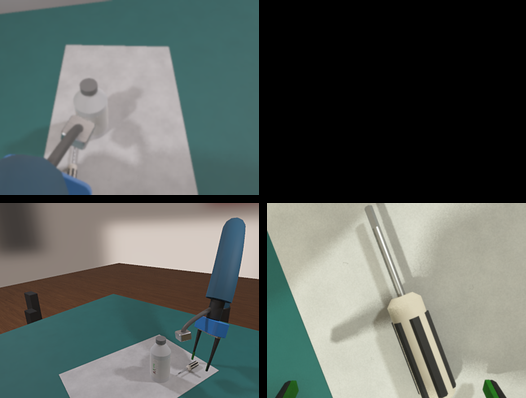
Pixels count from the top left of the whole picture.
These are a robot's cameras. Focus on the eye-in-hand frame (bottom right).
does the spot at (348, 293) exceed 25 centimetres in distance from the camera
No
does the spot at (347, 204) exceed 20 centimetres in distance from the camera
No
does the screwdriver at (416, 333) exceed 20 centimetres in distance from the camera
No
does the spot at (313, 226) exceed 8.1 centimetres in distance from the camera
Yes
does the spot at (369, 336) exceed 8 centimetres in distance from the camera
Yes
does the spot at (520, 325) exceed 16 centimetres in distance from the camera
No
